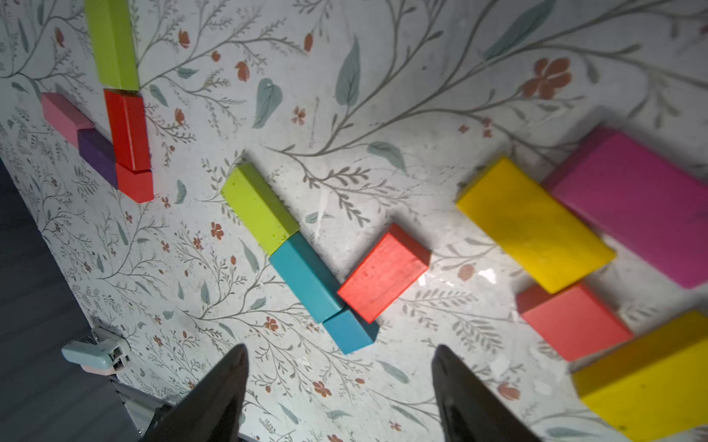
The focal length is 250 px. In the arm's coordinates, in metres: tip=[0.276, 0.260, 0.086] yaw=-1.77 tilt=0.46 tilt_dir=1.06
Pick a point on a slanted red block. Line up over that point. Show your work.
Slanted red block: pixel (383, 272)
Where the gripper would land: (389, 274)
Offset right in the image ≈ -0.003 m
Offset up in the image ≈ 0.000 m
Image right, in the arm's axes = (cos(yaw), sin(yaw)) = (cos(-1.77), sin(-1.77)) = (-0.198, -0.980)
Image up, in the arm's axes = (-sin(yaw), cos(yaw)) = (0.980, -0.198)
Move = offset right × image right + offset up × image up = -0.003 × (-0.198, -0.980) + 0.000 × (0.980, -0.198) = (0.001, 0.003) m
New position = tip + move = (0.276, 0.260) + (0.001, 0.003) = (0.277, 0.263) m
Distance to move = √(0.001² + 0.003²) = 0.003 m
Lined up already (within 0.02 m)? 0.003 < 0.02, so yes
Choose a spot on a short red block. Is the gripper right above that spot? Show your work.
Short red block: pixel (133, 185)
Where the gripper would land: (389, 274)
Offset right in the image ≈ -0.246 m
Offset up in the image ≈ 0.028 m
Image right, in the arm's axes = (cos(yaw), sin(yaw)) = (cos(-1.77), sin(-1.77)) = (-0.198, -0.980)
Image up, in the arm's axes = (-sin(yaw), cos(yaw)) = (0.980, -0.198)
Move = offset right × image right + offset up × image up = -0.246 × (-0.198, -0.980) + 0.028 × (0.980, -0.198) = (0.076, 0.236) m
New position = tip + move = (0.276, 0.260) + (0.076, 0.236) = (0.352, 0.496) m
Distance to move = √(0.076² + 0.236²) = 0.248 m
Lined up (within 0.02 m)? 0.248 ≥ 0.02, so no
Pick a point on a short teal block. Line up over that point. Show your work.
Short teal block: pixel (348, 331)
Where the gripper would land: (389, 274)
Offset right in the image ≈ -0.027 m
Offset up in the image ≈ -0.050 m
Image right, in the arm's axes = (cos(yaw), sin(yaw)) = (cos(-1.77), sin(-1.77)) = (-0.198, -0.980)
Image up, in the arm's axes = (-sin(yaw), cos(yaw)) = (0.980, -0.198)
Move = offset right × image right + offset up × image up = -0.027 × (-0.198, -0.980) + (-0.050) × (0.980, -0.198) = (-0.044, 0.036) m
New position = tip + move = (0.276, 0.260) + (-0.044, 0.036) = (0.232, 0.296) m
Distance to move = √((-0.044)² + 0.036²) = 0.057 m
Lined up already (within 0.02 m)? 0.057 ≥ 0.02, so no
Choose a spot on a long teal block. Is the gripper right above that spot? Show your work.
Long teal block: pixel (306, 277)
Where the gripper would land: (389, 274)
Offset right in the image ≈ -0.059 m
Offset up in the image ≈ -0.018 m
Image right, in the arm's axes = (cos(yaw), sin(yaw)) = (cos(-1.77), sin(-1.77)) = (-0.198, -0.980)
Image up, in the arm's axes = (-sin(yaw), cos(yaw)) = (0.980, -0.198)
Move = offset right × image right + offset up × image up = -0.059 × (-0.198, -0.980) + (-0.018) × (0.980, -0.198) = (-0.006, 0.061) m
New position = tip + move = (0.276, 0.260) + (-0.006, 0.061) = (0.270, 0.321) m
Distance to move = √((-0.006)² + 0.061²) = 0.061 m
Lined up (within 0.02 m)? 0.061 ≥ 0.02, so no
